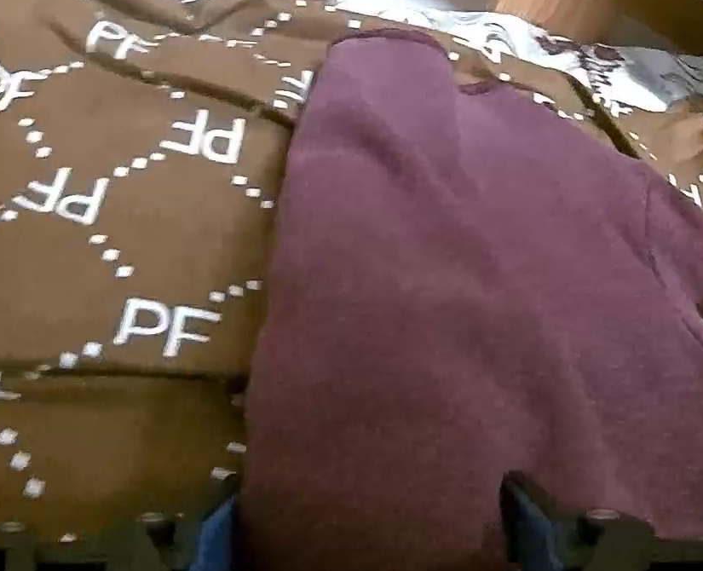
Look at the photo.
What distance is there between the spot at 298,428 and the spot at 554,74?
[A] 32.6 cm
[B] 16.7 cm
A
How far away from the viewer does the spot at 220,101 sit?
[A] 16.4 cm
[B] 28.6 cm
B
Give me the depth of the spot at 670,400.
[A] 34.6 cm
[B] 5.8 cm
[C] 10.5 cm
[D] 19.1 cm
D
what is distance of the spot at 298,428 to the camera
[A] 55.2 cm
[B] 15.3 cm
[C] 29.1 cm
B
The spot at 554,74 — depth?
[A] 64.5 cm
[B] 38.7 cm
B
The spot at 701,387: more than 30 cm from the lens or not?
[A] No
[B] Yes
A
